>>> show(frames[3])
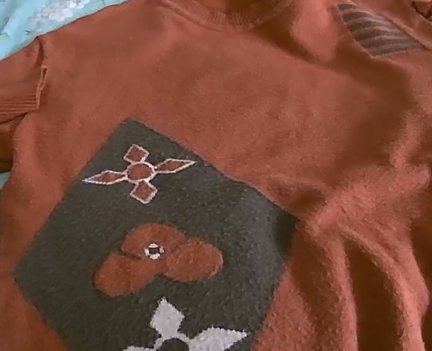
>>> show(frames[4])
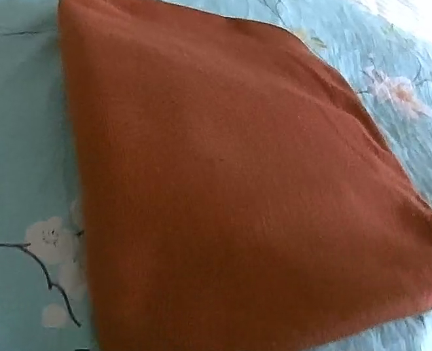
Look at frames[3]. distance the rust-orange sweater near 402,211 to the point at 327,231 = 62 mm
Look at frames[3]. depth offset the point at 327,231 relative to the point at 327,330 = 43 mm
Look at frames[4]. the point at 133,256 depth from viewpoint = 151 mm
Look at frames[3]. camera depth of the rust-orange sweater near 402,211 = 248 mm
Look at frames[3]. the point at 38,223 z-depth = 239 mm
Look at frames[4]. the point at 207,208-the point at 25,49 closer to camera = the point at 207,208
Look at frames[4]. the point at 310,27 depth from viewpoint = 513 mm
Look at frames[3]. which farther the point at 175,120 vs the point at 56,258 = the point at 175,120
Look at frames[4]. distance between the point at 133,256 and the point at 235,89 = 139 mm
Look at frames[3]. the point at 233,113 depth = 317 mm
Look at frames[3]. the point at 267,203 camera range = 250 mm
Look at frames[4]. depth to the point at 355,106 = 315 mm
